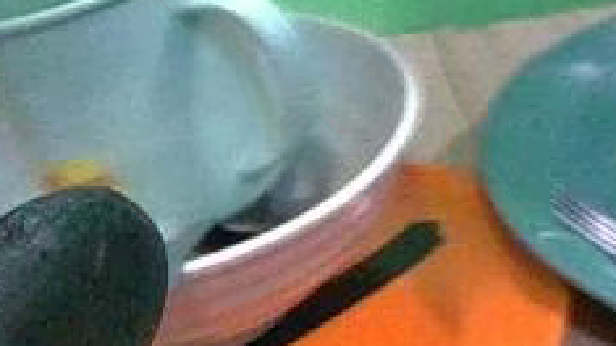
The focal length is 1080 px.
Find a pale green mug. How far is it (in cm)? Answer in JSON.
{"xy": [150, 79], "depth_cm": 29.8}
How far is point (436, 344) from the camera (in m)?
0.316
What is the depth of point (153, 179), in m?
0.307
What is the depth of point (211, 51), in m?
0.302
